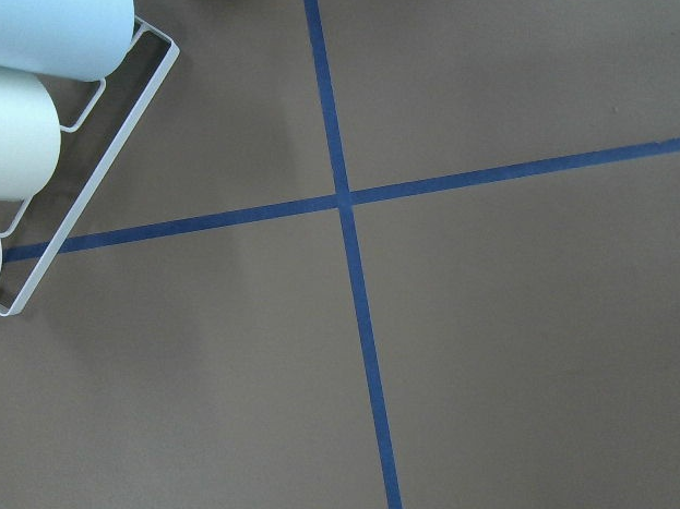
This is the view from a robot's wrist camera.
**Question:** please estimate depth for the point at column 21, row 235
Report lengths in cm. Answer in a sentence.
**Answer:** The point at column 21, row 235 lies at roughly 36.3 cm from the camera.

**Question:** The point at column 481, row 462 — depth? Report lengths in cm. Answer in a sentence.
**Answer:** The depth of the point at column 481, row 462 is 36.9 cm.

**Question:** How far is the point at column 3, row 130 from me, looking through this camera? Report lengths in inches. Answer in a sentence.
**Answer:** The point at column 3, row 130 sits 9.8 in from the camera.

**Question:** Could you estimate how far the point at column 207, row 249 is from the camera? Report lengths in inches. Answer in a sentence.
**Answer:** In this image, the depth of the point at column 207, row 249 is roughly 14.4 in.

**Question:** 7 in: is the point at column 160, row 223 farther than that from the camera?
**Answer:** yes

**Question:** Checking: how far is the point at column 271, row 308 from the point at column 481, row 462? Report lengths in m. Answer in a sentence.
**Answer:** The real-world distance between the point at column 271, row 308 and the point at column 481, row 462 is approximately 0.190 m.

